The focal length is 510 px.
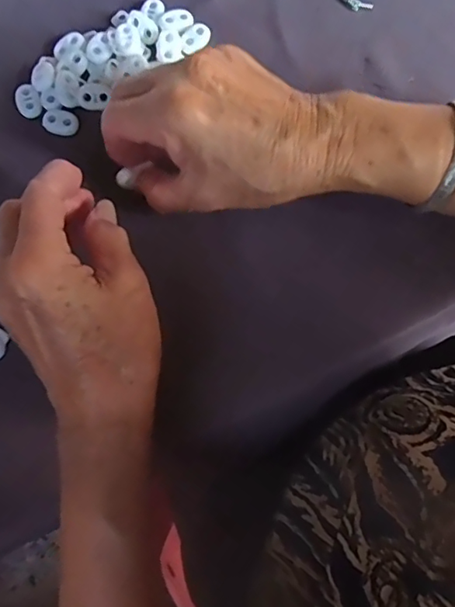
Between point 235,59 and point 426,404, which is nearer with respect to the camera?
point 235,59

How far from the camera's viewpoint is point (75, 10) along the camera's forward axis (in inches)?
13.65

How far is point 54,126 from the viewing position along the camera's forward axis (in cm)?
32.4

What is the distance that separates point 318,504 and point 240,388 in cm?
8.6

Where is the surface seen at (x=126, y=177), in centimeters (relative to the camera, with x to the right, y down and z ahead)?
(-6.0, -7.5, 30.2)

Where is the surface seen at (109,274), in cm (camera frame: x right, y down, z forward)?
(-5.6, -1.4, 24.0)

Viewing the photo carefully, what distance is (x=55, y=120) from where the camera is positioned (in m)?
0.324

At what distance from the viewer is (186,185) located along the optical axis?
27.8 centimetres

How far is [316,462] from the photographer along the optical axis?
325 mm

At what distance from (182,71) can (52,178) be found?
0.081 metres

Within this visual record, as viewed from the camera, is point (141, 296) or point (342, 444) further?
point (342, 444)

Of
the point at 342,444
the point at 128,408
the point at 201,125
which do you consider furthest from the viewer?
the point at 342,444

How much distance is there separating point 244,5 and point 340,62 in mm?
77

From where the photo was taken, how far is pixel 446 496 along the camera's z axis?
25.1cm

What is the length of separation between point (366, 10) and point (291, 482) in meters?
0.316

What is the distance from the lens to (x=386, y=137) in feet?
0.831

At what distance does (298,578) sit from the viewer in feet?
0.982

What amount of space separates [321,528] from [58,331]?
191 mm

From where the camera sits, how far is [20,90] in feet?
1.070

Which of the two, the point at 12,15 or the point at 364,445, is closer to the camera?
the point at 364,445

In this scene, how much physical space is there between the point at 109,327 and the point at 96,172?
135 millimetres

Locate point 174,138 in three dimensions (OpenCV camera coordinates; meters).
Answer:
(-0.026, -0.080, 0.249)

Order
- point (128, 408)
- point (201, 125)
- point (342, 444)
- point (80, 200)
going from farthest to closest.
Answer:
point (342, 444) → point (80, 200) → point (201, 125) → point (128, 408)
